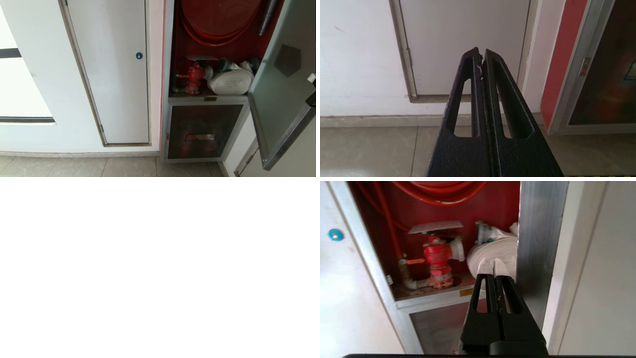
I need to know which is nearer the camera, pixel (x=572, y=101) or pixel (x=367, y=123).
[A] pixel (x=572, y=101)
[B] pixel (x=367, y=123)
A
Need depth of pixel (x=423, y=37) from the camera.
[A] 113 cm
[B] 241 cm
A
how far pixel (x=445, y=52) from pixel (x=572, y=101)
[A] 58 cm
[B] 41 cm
A
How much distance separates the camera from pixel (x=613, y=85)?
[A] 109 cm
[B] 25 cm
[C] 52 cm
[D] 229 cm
A
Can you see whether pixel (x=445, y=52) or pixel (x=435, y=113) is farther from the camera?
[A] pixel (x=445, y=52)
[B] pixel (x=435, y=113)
B
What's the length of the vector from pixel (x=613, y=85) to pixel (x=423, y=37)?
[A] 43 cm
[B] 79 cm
B
